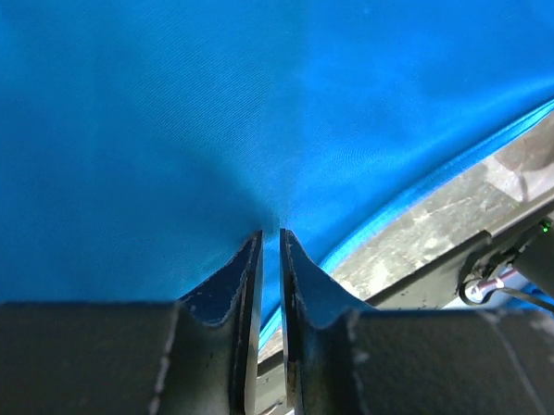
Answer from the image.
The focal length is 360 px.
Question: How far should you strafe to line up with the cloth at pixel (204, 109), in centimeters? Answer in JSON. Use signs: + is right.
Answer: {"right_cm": -2.0}

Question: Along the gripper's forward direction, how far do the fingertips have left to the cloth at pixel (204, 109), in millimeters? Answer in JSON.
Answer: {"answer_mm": 12}

